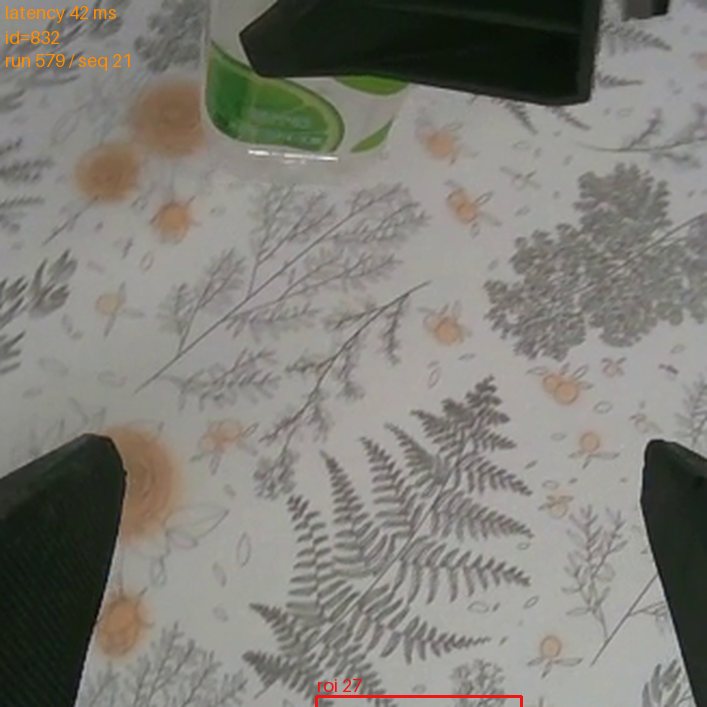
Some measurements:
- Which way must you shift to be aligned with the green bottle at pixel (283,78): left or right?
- Hmm, left.
